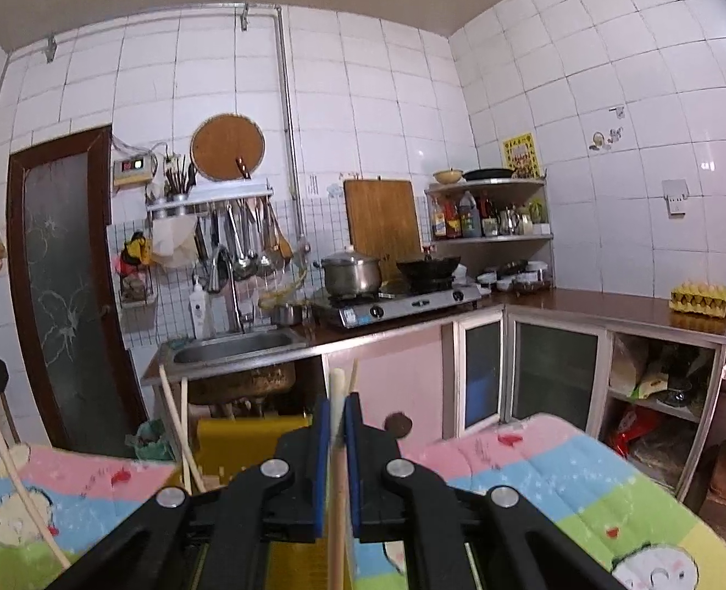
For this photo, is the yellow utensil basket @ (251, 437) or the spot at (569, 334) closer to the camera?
The yellow utensil basket @ (251, 437)
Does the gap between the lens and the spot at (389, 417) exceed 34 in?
Yes
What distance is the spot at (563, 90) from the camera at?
142.9 cm
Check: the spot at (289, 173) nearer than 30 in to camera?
No
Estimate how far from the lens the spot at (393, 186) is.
185.7 cm
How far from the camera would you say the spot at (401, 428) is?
135.8 cm
